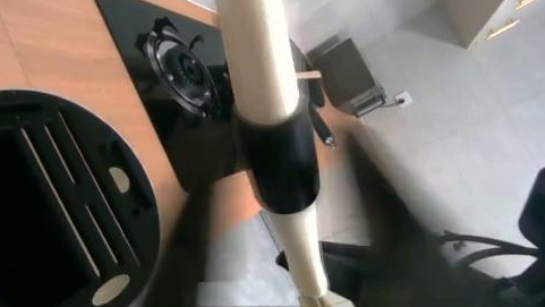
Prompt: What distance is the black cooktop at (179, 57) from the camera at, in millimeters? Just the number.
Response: 764

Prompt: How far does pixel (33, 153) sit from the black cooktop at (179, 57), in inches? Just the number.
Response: 24.0

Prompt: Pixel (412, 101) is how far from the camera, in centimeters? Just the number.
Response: 207.5

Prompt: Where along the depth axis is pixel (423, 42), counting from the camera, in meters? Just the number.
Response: 2.047

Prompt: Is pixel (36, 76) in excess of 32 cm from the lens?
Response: Yep.

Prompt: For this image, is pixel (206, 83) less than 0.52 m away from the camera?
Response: Nope.

